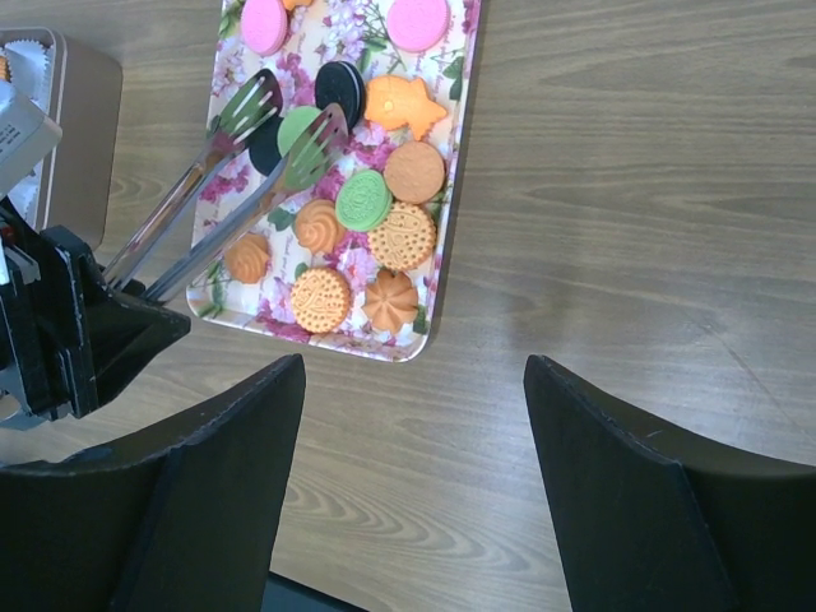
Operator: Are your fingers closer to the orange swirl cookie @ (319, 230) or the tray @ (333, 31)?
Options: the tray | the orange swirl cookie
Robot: the orange swirl cookie
